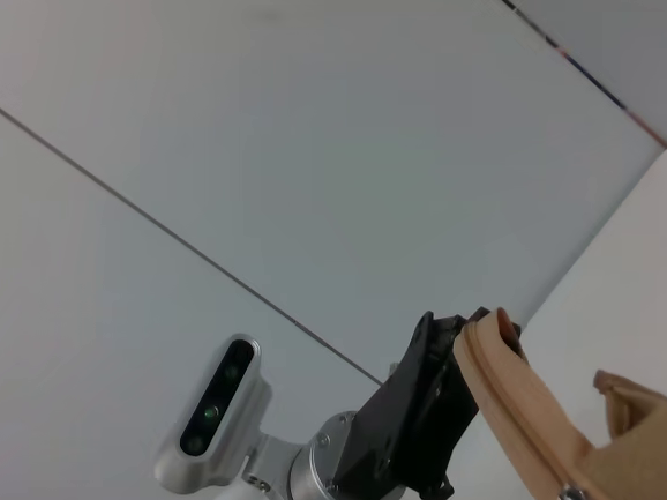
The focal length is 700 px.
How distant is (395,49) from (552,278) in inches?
11.99

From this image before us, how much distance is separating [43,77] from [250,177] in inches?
8.54

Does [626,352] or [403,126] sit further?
[403,126]

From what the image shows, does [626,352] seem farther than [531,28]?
No

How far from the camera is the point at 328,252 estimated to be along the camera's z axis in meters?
0.741

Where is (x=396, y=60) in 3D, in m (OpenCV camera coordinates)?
(0.065, -0.196, 0.728)

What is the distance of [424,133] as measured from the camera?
0.741 meters

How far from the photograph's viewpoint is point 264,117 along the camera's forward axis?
71.4 cm

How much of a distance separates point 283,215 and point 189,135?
0.123 meters

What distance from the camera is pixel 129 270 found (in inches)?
27.98

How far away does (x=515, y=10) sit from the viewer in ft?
2.437

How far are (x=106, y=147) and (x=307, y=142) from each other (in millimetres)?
199

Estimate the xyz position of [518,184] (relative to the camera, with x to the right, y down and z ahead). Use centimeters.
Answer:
(20.1, -7.1, 76.2)

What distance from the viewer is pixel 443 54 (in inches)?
28.92

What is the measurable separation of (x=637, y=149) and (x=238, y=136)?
434 mm

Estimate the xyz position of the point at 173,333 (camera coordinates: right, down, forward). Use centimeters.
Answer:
(-16.6, 8.6, 72.6)

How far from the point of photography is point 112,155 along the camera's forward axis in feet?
2.280

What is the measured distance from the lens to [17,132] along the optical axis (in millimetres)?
680

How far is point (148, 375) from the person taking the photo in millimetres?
727

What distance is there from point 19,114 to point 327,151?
11.83 inches

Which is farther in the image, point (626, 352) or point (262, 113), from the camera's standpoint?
point (262, 113)
